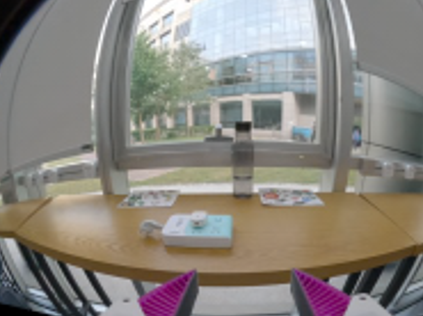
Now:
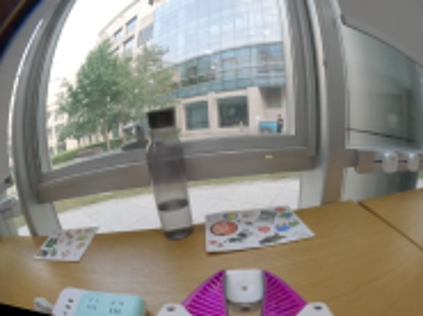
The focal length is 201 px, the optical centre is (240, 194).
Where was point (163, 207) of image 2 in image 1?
[236, 177]
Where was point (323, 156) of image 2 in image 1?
[336, 160]
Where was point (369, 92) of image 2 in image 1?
[386, 112]
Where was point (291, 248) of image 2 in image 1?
[310, 209]
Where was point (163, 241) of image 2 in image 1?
[232, 199]
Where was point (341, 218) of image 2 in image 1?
[344, 200]
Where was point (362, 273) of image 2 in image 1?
[349, 224]
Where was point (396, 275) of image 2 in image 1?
[371, 230]
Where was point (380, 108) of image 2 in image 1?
[395, 127]
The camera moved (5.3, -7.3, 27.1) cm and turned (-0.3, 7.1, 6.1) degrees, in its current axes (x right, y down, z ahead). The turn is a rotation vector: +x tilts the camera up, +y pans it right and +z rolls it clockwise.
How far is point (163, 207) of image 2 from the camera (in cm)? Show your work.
Match in image 1: (236, 177)
Lens distortion: too large to triangulate
Estimated depth ≈ 35.9 cm
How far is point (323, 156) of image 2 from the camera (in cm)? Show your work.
Match in image 1: (336, 160)
Lens distortion: too large to triangulate
Estimated depth ≈ 46.5 cm
